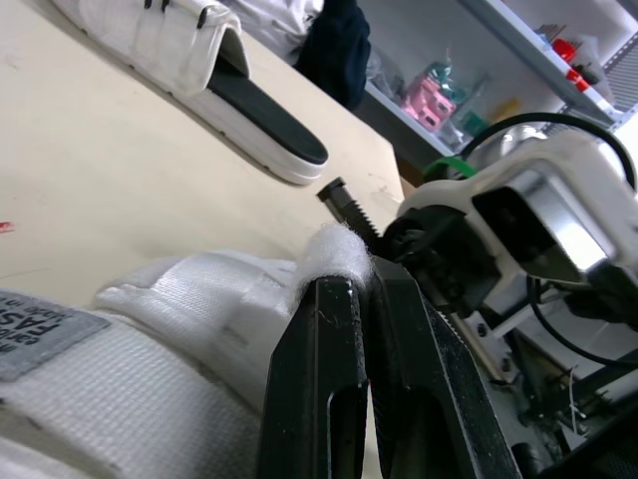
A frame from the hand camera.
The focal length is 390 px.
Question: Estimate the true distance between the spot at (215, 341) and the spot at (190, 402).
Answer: Close to 1.9 cm.

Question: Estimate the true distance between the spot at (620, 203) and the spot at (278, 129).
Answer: Close to 26.9 cm.

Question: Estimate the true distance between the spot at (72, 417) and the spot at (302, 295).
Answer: Close to 4.5 cm.

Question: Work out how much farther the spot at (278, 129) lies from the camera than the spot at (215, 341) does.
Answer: Depth difference is 24.3 cm.

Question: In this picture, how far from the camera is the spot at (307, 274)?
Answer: Its depth is about 8.3 cm.

